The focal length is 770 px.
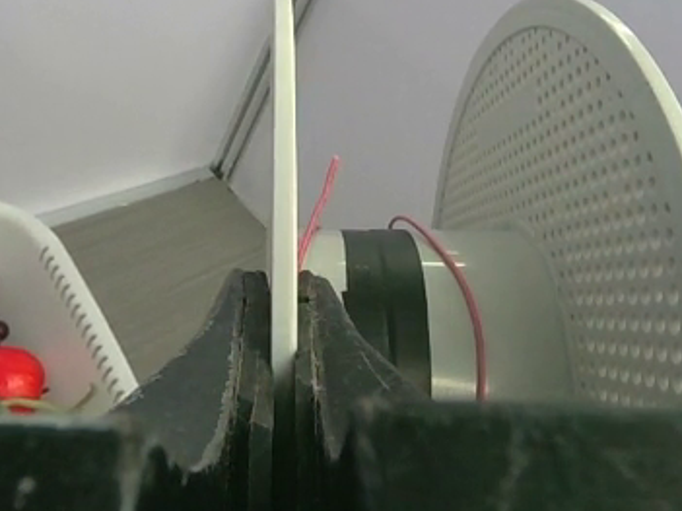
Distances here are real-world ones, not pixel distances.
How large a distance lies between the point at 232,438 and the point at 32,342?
0.717 metres

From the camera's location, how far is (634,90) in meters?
0.133

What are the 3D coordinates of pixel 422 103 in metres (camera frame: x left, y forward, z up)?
(-0.100, 0.937, 0.187)

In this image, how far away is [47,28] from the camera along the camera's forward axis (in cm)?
73.0

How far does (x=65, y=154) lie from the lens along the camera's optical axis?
890mm

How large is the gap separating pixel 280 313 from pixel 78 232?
88.3cm

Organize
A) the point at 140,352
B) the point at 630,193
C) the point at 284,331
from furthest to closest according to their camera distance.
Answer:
the point at 140,352 → the point at 630,193 → the point at 284,331

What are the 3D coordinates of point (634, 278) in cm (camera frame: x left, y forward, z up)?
(-5.0, 13.4, -0.4)

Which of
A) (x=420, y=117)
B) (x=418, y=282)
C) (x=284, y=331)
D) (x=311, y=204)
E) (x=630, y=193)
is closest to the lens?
(x=284, y=331)

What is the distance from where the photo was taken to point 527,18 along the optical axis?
181 mm

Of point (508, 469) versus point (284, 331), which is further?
point (284, 331)

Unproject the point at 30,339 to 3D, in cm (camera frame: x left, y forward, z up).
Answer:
(30.2, 73.0, -8.1)

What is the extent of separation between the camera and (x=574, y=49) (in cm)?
15.6

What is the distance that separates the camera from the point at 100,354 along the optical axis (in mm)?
644

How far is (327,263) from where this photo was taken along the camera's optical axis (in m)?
0.170

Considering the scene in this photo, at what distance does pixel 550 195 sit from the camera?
0.170 m

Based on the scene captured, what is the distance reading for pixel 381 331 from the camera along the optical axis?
161 mm

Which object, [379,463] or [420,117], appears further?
[420,117]

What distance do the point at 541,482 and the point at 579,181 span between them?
0.421 feet

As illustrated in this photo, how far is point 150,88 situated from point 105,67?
0.090 m

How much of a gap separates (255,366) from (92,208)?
925 millimetres

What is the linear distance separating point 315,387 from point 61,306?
0.648m
